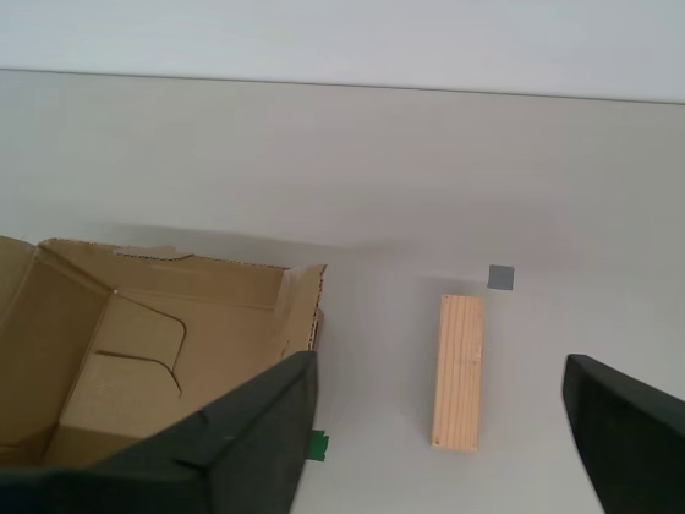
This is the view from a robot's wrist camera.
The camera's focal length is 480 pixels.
Is the left half of the image free of the brown cardboard box at (124, 339)? -> no
Would cropping away the right half of this picture keep the brown cardboard box at (124, 339) in view? -> yes
